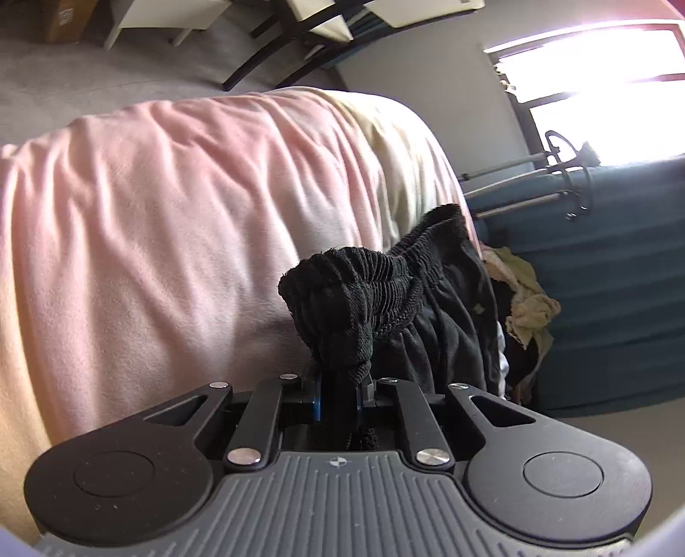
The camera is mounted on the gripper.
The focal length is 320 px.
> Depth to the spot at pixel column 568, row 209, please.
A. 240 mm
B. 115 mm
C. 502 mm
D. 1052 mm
D
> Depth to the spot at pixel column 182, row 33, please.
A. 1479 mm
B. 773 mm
B
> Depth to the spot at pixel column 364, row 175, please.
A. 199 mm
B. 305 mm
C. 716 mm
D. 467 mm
B
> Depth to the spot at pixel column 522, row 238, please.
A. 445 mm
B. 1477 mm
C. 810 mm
B
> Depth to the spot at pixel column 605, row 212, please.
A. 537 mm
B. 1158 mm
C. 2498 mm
B
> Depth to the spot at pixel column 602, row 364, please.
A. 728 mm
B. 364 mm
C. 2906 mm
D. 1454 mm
D
